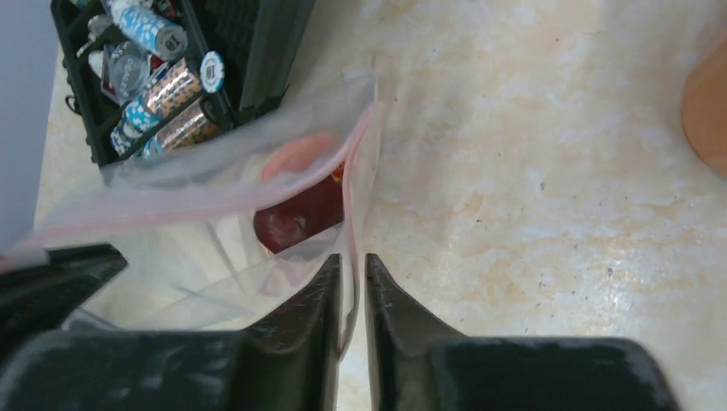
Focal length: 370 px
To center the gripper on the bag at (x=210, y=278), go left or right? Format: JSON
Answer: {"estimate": "left"}
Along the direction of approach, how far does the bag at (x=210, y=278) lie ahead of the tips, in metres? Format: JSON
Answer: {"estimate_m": 0.143}
